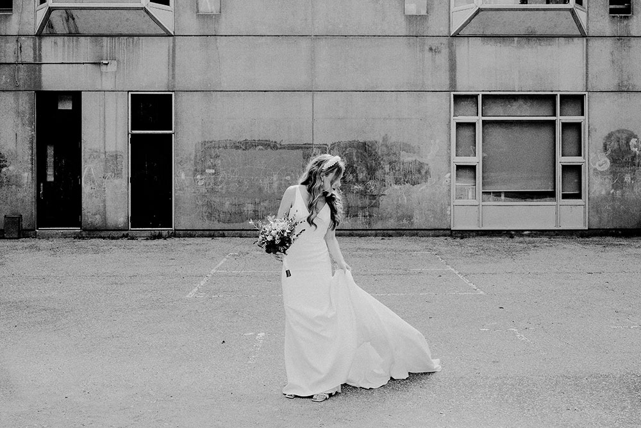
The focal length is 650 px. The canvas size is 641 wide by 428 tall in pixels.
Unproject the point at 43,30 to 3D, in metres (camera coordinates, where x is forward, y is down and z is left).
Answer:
(16.73, -4.72, 7.13)

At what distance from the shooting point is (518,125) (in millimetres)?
17125

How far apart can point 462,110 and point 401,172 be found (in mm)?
2325

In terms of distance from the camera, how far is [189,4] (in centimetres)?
1686

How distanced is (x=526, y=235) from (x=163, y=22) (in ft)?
35.5

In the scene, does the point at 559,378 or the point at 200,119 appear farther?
the point at 200,119

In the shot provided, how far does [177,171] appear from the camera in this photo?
666 inches

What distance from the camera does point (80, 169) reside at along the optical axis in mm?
16984

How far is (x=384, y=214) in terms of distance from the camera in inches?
668

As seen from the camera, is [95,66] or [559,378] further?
[95,66]

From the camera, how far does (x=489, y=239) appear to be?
54.6 feet

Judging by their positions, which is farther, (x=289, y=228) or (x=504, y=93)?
(x=504, y=93)

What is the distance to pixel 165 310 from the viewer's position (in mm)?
8438

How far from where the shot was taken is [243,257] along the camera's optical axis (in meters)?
13.5

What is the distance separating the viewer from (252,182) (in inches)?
664

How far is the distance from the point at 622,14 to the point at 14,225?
16.7m

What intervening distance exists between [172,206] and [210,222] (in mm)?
1071

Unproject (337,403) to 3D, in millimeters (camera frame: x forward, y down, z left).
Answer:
(4977, 1452, -130)

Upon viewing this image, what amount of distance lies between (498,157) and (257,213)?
255 inches

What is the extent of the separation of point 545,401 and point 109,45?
15.0 metres

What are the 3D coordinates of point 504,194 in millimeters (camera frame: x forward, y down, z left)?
(17078, -522, -4822)
